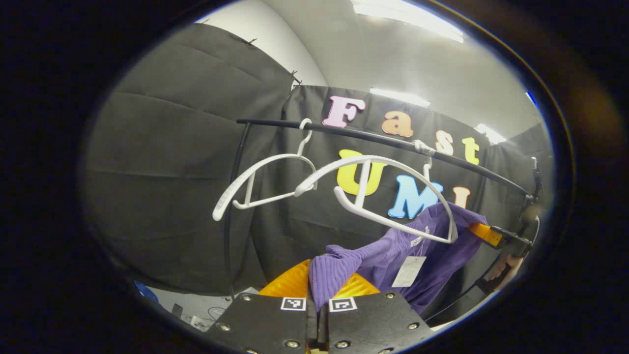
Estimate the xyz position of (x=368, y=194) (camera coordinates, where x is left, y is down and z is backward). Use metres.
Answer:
(-0.328, 0.107, -0.930)

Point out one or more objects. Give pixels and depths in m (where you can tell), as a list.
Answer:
- black rail (373, 138): 0.280 m
- purple garment (383, 255)
- white hanger (393, 196)

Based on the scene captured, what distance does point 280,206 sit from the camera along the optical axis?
0.968 metres

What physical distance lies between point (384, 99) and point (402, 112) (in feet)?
0.641

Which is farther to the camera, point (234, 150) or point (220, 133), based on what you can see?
point (234, 150)

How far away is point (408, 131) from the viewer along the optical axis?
94.3cm

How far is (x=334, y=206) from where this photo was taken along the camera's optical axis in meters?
0.925

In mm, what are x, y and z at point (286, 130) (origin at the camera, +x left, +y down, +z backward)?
(204, -396, -1049)

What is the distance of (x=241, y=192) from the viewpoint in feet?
2.849

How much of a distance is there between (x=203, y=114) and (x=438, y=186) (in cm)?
147.5

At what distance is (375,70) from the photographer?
6.433ft

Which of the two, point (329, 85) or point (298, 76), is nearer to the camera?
point (298, 76)

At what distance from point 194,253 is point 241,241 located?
0.345 metres

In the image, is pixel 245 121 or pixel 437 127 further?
pixel 437 127

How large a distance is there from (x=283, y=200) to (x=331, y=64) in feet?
9.197

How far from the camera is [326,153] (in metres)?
1.029

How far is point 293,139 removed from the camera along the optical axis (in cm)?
104.1

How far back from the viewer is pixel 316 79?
2.226m
